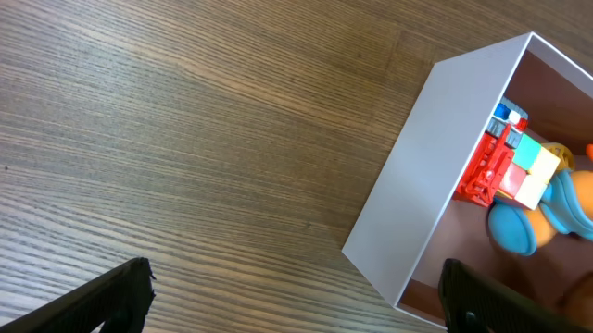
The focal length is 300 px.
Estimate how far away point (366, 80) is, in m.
0.258
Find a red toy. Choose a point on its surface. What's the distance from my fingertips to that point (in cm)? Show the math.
Where the fingertips would meet: pixel (294, 273), depth ~ 9.5 cm
Red toy: pixel (491, 160), depth ~ 20.8 cm
Forward = object depth - fingertip depth = 20.8 - 9.5 = 11.3 cm
Right of the fingertips ~ 13.6 cm
Down from the fingertips ~ -3.9 cm
Total distance = sqrt(forward**2 + right**2 + down**2) = sqrt(11.3**2 + 13.6**2 + (-3.9)**2) = 18.1 cm
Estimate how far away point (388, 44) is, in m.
0.258
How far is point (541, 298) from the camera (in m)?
0.322
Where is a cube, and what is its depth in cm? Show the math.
Pixel: (542, 170)
Opposite edges: (537, 178), (552, 153)
Span in the image = sqrt((552 - 537)**2 + (178 - 153)**2) = 29 px
Actual span ~ 2.3 cm
Depth = focal length * actual span / span in the image = 300 * 2.3 / 29 = 23.8 cm
